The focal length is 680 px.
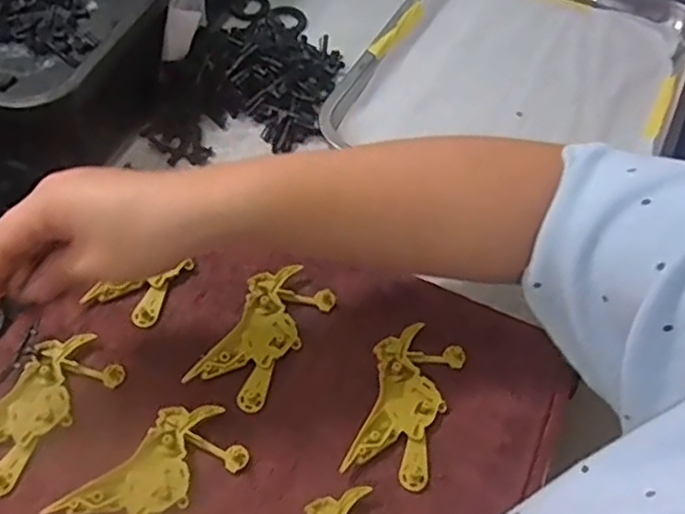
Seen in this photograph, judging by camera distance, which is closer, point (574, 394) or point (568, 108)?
point (574, 394)

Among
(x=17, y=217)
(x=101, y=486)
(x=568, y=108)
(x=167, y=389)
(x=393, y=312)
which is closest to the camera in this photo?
(x=17, y=217)

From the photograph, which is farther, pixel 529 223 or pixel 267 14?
pixel 267 14

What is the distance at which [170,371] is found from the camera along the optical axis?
1.379ft

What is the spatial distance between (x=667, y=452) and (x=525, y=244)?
0.465ft

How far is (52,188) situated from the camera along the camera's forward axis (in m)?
0.33

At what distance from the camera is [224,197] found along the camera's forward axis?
1.090 feet

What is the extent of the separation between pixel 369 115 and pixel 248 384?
0.27m

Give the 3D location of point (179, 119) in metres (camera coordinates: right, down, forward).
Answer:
(-0.134, -0.112, 0.552)

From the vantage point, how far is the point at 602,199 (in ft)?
1.14

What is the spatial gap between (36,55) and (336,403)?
0.41m

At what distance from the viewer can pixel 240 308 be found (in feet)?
1.49

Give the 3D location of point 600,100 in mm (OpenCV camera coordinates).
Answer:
(229, -139, 616)

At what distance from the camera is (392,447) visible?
0.40 metres

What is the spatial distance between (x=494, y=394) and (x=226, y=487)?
6.80 inches

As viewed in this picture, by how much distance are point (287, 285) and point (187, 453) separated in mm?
129

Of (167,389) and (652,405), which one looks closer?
(652,405)

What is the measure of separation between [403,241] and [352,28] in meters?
0.33

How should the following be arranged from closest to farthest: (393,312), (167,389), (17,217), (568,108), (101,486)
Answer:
(17,217), (101,486), (167,389), (393,312), (568,108)

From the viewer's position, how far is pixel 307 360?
1.433ft

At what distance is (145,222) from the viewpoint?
32.9cm

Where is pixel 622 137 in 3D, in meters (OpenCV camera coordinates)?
(0.235, -0.101, 0.584)

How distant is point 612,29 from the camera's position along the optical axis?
0.68m
